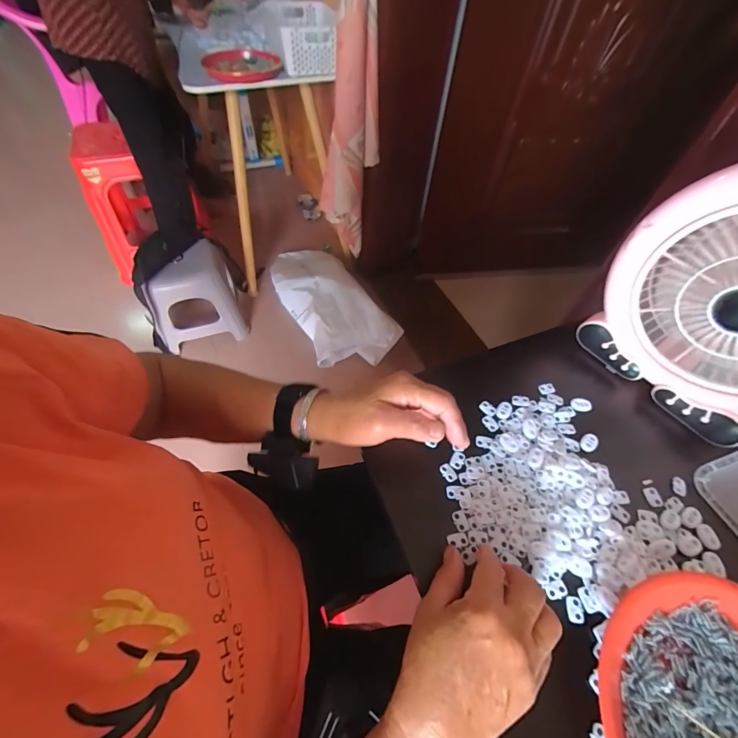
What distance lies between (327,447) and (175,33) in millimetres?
1408

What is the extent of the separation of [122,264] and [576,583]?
165.3 centimetres

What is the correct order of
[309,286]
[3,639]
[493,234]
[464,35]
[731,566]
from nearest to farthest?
[3,639] < [731,566] < [464,35] < [309,286] < [493,234]

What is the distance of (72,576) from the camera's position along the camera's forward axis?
18.9 centimetres

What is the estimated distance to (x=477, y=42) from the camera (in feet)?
3.139

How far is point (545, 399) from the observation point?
0.424 meters

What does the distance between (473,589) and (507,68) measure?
1.328 m

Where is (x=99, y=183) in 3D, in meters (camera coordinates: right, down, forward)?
(-0.875, -0.604, 1.151)

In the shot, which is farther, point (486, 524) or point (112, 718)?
point (486, 524)

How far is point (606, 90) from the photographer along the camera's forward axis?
1.101 meters

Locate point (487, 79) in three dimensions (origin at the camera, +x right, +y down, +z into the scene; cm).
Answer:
(35.4, -86.2, 105.6)

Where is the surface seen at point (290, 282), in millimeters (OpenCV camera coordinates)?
(-309, -339, 1391)

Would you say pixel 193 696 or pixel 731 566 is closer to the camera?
pixel 193 696

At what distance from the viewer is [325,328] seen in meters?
1.340

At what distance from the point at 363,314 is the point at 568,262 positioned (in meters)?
1.003

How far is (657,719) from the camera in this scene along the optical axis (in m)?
0.260

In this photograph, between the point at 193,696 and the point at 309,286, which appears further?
the point at 309,286

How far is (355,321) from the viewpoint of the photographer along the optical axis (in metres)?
1.323

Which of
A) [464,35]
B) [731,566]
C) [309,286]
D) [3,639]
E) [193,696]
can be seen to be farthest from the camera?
[309,286]

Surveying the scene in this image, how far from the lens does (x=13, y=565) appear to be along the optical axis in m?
0.171

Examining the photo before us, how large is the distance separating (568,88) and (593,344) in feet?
3.619

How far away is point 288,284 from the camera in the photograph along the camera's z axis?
1.391m

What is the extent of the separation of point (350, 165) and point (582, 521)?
3.730 feet
